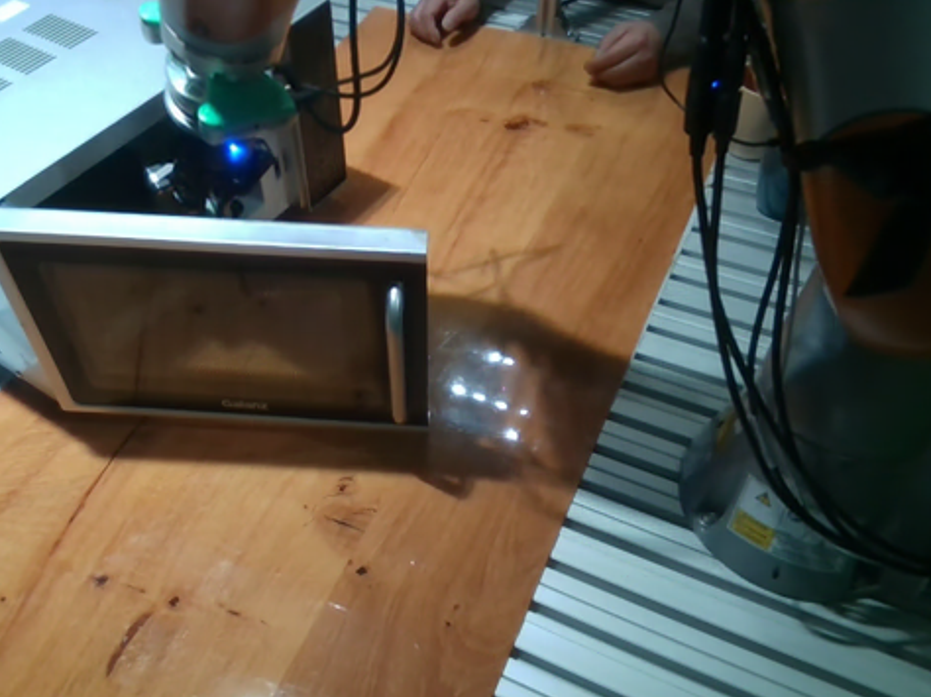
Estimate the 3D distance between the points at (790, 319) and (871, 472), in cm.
12.6
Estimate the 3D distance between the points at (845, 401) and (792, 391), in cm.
3.7
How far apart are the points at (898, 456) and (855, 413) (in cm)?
4.1
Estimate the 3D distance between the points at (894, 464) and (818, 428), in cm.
5.5
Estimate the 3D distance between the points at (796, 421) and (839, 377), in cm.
4.3
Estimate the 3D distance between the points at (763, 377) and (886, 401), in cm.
8.9
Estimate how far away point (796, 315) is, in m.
0.689
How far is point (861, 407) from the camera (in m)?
0.645
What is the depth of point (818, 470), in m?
0.668
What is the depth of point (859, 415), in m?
0.644
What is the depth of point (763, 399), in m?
0.697
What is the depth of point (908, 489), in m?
0.654
